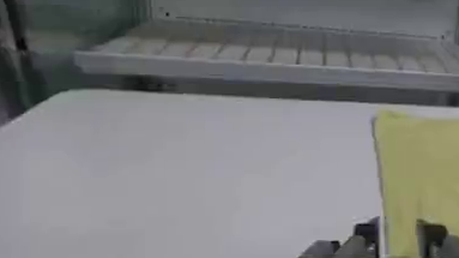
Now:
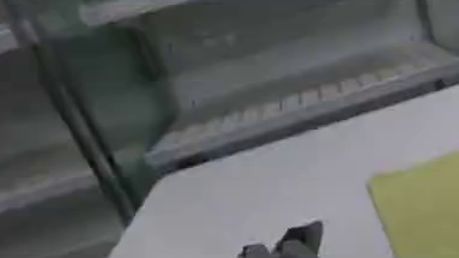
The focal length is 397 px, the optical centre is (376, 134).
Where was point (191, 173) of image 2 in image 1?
[115, 99]
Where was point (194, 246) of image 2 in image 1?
[49, 236]
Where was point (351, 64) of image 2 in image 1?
[367, 39]
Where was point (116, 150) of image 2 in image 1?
[36, 35]
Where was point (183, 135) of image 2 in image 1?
[139, 46]
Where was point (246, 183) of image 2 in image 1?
[190, 145]
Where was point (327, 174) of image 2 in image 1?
[321, 178]
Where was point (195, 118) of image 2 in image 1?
[163, 32]
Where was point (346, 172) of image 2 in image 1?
[353, 186]
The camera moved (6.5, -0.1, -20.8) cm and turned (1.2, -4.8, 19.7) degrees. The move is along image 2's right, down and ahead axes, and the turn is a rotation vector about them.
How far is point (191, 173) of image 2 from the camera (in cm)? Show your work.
Same point in image 1: (115, 99)
Lens distortion: small
Corrected for the turn = (115, 99) rotated by (-1.2, 4.8, -19.7) degrees = (164, 189)
Parallax in x = 164 − 191 = -27 px
Pixels from centre = 164 − 376 = -212 px
Depth = (focal length × move right − pixels from centre × move ahead) ÷ parallax = (397 × 6.5 − (-212) × (-20.8)) ÷ (-27) = (2580.5 − 4409.6) ÷ (-27) = -1829.1 ÷ (-27) = 67.7 cm
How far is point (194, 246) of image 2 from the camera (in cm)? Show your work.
Same point in image 1: (49, 236)
Lens distortion: small
Corrected for the turn = (49, 236) rotated by (-1.2, 4.8, -19.7) degrees = (149, 333)
Parallax in y = 333 − 246 = 87 px
Pixels from centre = 333 − 134 = 199 px
Depth = (focal length × move down − pixels from centre × move ahead) ÷ parallax = (397 × (-0.1) − 199 × (-20.8)) ÷ 87 = (-39.7 − (-4139.2)) ÷ 87 = 4099.5 ÷ 87 = 47.1 cm
